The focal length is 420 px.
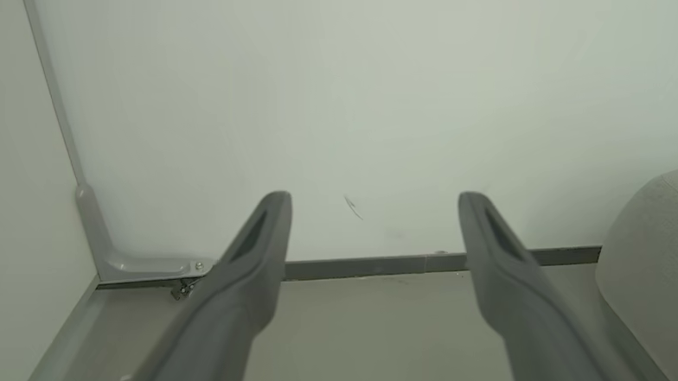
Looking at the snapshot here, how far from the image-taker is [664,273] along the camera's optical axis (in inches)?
21.71

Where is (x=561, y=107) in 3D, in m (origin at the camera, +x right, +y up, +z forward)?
(0.428, 0.160, 0.763)

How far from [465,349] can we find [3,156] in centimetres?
79.4

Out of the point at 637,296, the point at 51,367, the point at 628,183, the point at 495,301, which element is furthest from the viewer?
the point at 628,183

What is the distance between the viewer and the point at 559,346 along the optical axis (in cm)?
6.1

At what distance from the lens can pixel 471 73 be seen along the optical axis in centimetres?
73.5

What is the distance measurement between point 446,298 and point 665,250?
42.9cm

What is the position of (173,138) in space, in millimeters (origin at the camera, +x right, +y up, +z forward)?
(-299, 95, 794)

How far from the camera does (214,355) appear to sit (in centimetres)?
7.0

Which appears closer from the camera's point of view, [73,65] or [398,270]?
[73,65]

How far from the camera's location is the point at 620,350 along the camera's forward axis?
0.68 m

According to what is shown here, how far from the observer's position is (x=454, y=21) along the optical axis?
0.69m

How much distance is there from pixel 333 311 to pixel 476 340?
11.17 inches

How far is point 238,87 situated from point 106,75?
0.22 m

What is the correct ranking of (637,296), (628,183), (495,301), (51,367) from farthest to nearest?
(628,183)
(51,367)
(637,296)
(495,301)

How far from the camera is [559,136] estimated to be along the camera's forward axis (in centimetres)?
79.2

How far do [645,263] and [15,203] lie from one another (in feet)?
3.07

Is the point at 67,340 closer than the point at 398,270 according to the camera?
Yes

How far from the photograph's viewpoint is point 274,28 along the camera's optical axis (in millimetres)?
705

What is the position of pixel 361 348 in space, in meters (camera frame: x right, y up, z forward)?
(0.042, -0.290, 0.779)

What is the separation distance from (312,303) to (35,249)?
0.48m

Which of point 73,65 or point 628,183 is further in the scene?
point 628,183

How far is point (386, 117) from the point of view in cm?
77.8
